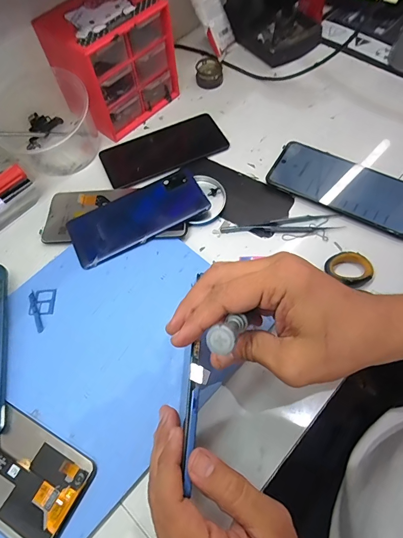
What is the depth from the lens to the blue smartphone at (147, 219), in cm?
40.5
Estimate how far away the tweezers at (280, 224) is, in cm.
39.9
